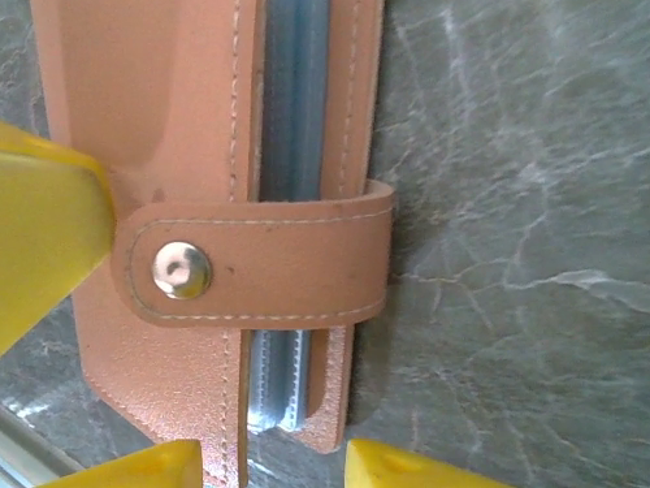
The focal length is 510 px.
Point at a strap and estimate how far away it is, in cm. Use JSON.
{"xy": [268, 272], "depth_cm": 8.3}
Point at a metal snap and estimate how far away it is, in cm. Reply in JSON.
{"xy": [183, 272], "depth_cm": 8.2}
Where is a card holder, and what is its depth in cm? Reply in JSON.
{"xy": [164, 81], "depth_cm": 8.8}
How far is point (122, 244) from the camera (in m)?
0.085
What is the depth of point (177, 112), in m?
0.088
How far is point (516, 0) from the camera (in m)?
0.072
